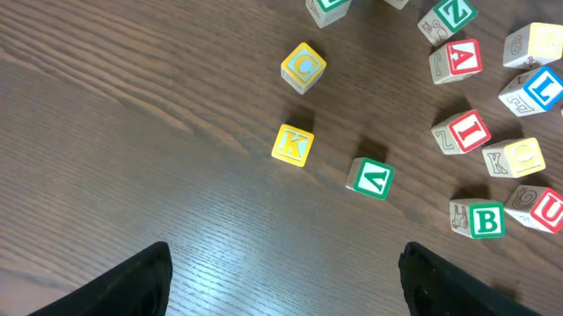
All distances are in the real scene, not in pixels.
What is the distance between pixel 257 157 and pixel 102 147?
152 mm

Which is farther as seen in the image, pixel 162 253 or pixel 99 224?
pixel 99 224

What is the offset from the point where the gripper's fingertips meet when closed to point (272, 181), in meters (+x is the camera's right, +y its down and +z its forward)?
(-0.010, -0.012, 0.181)

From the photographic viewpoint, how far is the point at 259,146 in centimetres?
27.7

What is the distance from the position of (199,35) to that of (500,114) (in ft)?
1.002

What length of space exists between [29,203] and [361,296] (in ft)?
1.100

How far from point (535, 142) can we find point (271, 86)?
24.1cm

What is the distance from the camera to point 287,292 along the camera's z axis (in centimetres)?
27.5

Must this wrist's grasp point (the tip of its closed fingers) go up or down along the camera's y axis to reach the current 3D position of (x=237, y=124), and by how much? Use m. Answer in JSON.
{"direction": "up", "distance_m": 0.067}

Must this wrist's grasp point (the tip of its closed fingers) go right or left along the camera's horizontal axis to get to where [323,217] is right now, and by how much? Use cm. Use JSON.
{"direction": "right", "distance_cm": 3.9}

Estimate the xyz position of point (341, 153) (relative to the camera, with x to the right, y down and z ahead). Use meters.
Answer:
(0.056, -0.005, 0.277)

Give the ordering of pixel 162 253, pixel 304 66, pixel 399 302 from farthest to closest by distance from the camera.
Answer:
1. pixel 399 302
2. pixel 304 66
3. pixel 162 253

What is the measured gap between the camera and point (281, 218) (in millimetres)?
276

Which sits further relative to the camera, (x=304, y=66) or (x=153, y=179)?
(x=153, y=179)

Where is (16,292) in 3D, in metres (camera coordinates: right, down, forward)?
(-0.259, 0.130, 0.275)

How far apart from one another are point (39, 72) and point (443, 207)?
16.46 inches

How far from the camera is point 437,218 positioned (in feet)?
0.905

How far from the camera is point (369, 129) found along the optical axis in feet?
0.910

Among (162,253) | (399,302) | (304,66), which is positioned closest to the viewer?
(162,253)

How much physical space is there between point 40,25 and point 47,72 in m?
0.048

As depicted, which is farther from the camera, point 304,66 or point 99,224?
point 99,224

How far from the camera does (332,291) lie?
0.902ft

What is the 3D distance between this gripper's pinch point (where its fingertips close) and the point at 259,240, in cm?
18.7

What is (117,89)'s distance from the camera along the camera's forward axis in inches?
10.94

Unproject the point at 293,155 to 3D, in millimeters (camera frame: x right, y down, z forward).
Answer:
(8, -2, 246)

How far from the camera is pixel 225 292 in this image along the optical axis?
0.275 metres

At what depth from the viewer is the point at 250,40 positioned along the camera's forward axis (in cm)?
27.9
